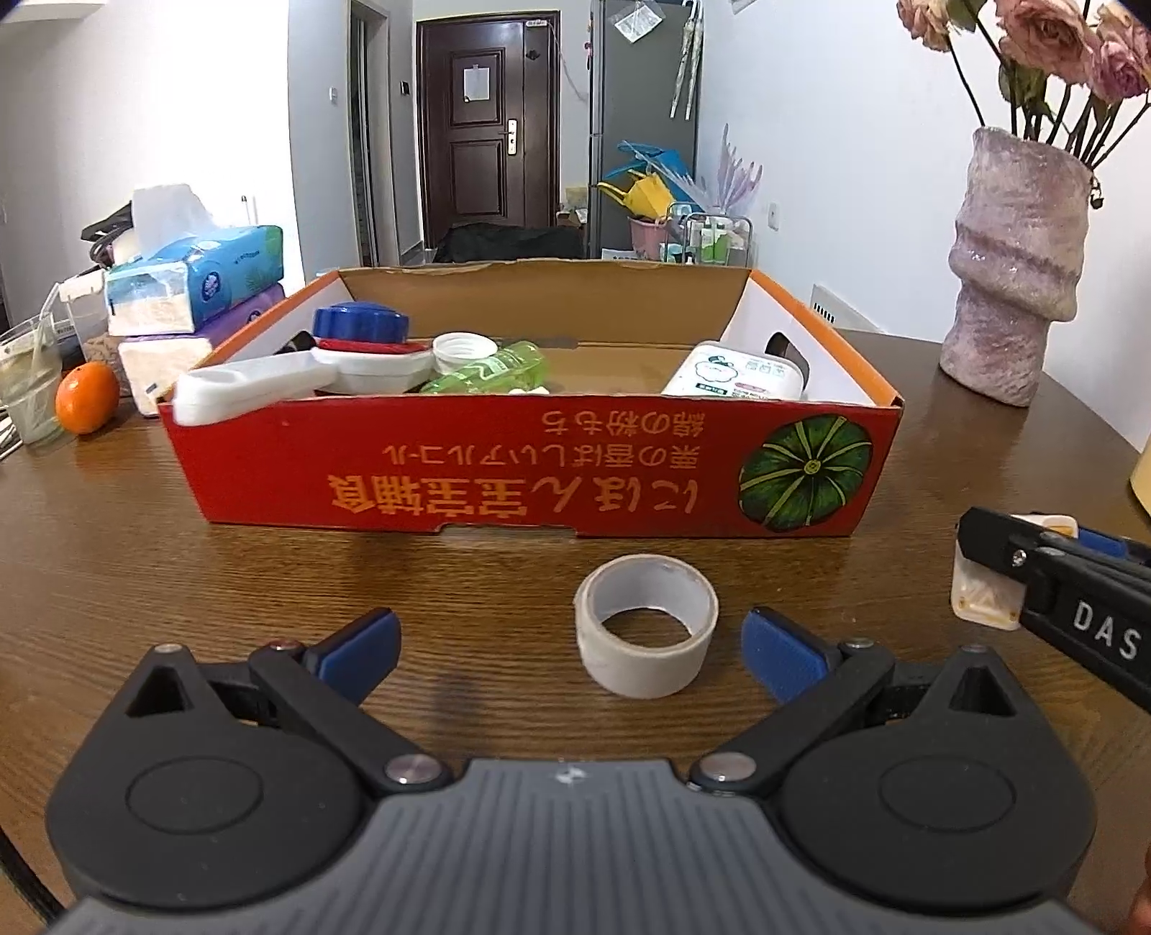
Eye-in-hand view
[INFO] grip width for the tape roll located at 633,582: 4.3 centimetres.
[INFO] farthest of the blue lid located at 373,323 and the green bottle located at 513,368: The green bottle.
